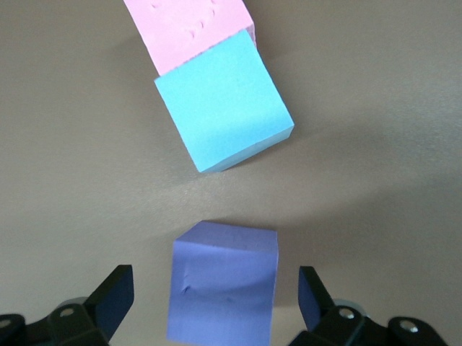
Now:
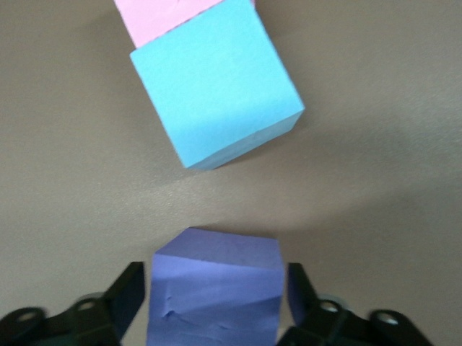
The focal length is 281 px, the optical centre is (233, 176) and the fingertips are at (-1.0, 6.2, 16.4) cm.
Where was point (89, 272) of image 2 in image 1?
[117, 259]
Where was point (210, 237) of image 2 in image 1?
[219, 228]
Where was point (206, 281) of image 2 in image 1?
[216, 262]
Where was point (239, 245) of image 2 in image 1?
[243, 235]
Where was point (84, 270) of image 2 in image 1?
[113, 257]
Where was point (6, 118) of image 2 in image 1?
[46, 128]
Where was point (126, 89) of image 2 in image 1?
[147, 103]
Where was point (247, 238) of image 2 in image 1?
[250, 229]
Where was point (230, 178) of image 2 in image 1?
[237, 178]
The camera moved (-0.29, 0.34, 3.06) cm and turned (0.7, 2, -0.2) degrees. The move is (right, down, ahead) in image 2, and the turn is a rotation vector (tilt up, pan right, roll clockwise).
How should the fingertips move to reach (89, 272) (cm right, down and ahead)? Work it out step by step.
Same point in image 1: (117, 259)
Lens distortion: small
With the camera's turn undone = (117, 259) rotated by (-0.7, -2, 0.2) degrees = (105, 264)
Parallax in x = 105 - 89 = 16 px
Pixels from centre = 105 - 233 = -128 px
Depth = (focal length * move right - pixels from centre * move ahead) / parallax = (281 * (-0.29) - (-128) * 3.06) / 16 = (-81.49 - (-391.68)) / 16 = 310.19 / 16 = 19.4 cm
Right of the camera ≈ -10.1 cm
Down from the camera ≈ 6.8 cm
From the fingertips = (right, down, depth) - fingertips = (-10.1, 6.8, 19.4) - (-1.0, 6.2, 16.4) = (-9.1, 0.6, 3.0) cm
If I closed now, would that point be between the fingertips? no
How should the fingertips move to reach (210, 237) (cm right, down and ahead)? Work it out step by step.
Same point in image 1: (219, 228)
Lens distortion: small
With the camera's turn undone = (219, 228) rotated by (-0.7, -2, 0.2) degrees = (209, 232)
Parallax in y = 232 - 237 = -5 px, too small to triangulate
Depth ≈ 16.7 cm
Right of the camera = (x - centre x) * depth / focal length = (210 - 233) * 16.7 / 281 = -1.4 cm
Down from the camera = (y - centre y) * depth / focal length = (237 - 176) * 16.7 / 281 = 3.6 cm
From the fingertips = (right, down, depth) - fingertips = (-1.4, 3.6, 16.7) - (-1.0, 6.2, 16.4) = (-0.4, -2.6, 0.3) cm
If I closed now, would that point be between the fingertips? no
